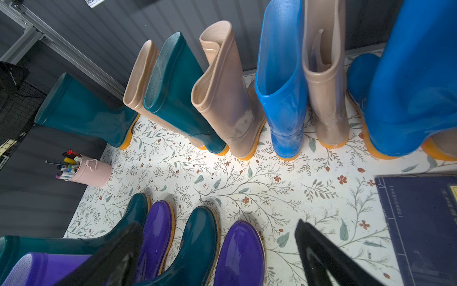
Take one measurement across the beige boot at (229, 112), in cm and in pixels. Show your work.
True size ≈ 28.1 cm
Edge pixels: (201, 35), (247, 159)
Size in pixels = sqrt((247 - 201)^2 + (159 - 35)^2) = 132 px
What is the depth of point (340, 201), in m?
0.321
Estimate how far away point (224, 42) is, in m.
0.237
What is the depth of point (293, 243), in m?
0.324
